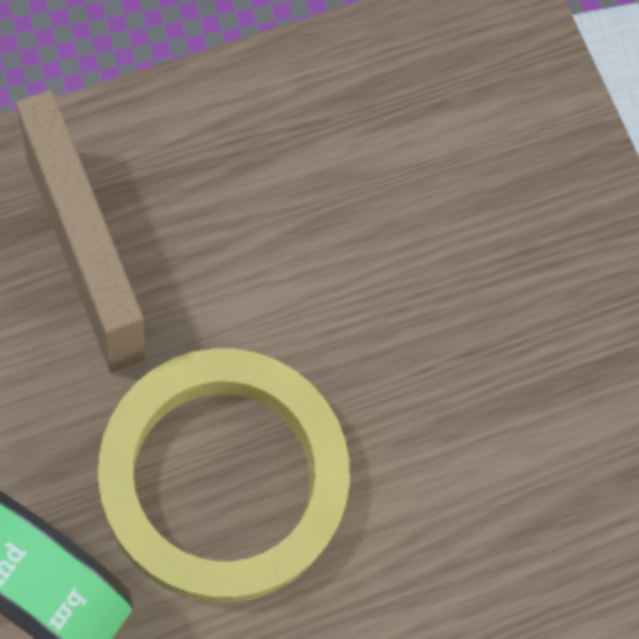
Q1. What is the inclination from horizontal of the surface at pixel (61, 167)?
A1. 0°

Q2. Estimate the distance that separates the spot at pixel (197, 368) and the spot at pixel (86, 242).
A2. 75 mm

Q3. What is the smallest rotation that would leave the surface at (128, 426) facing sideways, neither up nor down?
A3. 90°

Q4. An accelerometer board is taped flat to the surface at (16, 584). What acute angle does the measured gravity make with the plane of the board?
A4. 82°

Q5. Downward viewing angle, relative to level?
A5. 72°

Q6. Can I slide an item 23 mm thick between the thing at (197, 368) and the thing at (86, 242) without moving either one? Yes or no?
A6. no

